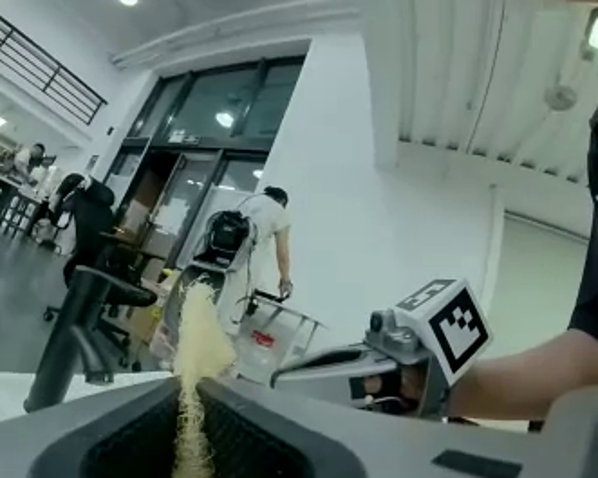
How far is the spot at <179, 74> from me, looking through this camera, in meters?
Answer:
approx. 4.997 meters
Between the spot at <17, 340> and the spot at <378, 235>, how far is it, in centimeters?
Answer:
approx. 288.3 centimeters
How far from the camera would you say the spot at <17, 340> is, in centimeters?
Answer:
approx. 81.5 centimeters
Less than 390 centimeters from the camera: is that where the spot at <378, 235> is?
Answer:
yes
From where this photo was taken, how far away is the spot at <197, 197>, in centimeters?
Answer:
approx. 373.3 centimeters
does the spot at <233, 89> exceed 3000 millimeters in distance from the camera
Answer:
yes
